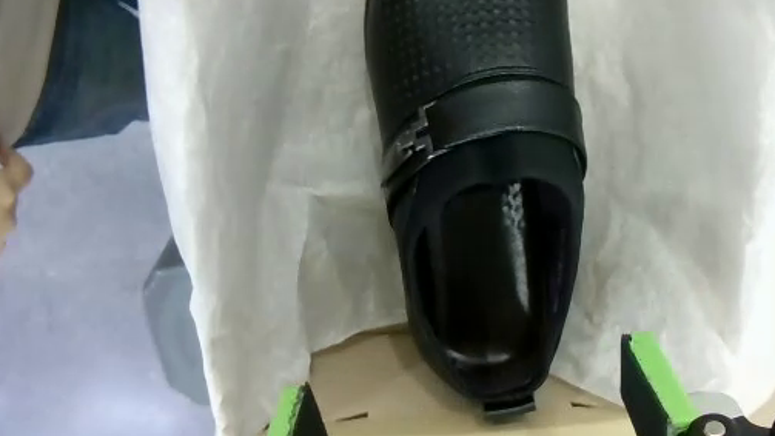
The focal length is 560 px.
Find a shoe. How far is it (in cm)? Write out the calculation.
Position in the image: (467, 20)
Endpoints: (380, 126), (576, 104)
Apparent size = sqrt((576 - 380)^2 + (126 - 104)^2) = 197 px
Actual size: about 7.8 cm
Distance from the camera = focal length * actual size / apparent size = 560 * 7.8 / 197 = 22.2 cm
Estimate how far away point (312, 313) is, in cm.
28.8
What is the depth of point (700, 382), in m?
0.21
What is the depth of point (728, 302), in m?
0.20
